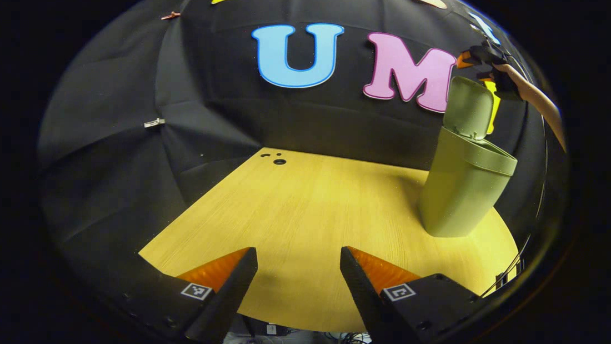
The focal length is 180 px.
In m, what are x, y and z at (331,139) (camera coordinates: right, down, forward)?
(0.111, -0.155, 0.739)

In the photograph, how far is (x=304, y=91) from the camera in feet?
2.029

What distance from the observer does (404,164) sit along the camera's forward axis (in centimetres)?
72.5

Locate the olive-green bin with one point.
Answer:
(459, 197)

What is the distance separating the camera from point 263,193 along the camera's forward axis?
56.4cm

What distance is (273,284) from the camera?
279 mm

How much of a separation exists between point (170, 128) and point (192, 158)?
210 millimetres

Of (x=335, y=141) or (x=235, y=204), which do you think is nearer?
(x=235, y=204)

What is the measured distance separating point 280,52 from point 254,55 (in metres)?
0.109

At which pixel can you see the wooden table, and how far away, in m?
(306, 211), 0.495 m

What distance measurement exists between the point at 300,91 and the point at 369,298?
701 mm

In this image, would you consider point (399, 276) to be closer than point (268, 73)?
Yes

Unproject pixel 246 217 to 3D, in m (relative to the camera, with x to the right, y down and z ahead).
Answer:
(-0.161, 0.142, 0.454)

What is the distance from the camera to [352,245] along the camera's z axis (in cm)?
38.3

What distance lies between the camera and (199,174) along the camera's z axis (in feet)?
2.599

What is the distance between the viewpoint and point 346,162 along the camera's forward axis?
812mm

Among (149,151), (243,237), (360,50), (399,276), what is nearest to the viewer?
(399,276)

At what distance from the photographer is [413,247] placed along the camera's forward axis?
0.361 metres

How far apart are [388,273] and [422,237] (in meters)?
0.414
